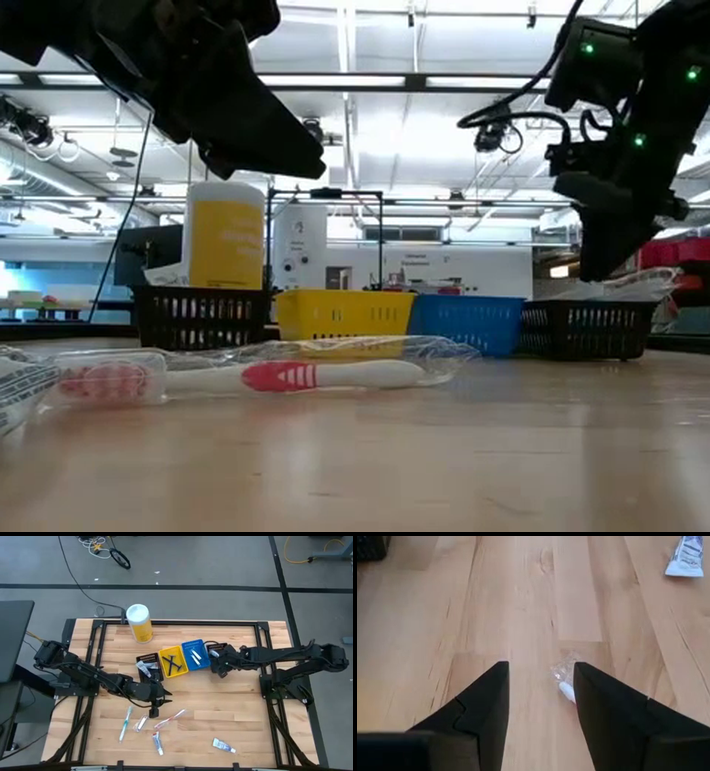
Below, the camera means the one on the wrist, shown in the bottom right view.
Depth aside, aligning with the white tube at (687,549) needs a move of 0.186 m right and 0.024 m up.
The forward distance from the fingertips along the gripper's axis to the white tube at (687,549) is 0.252 m.
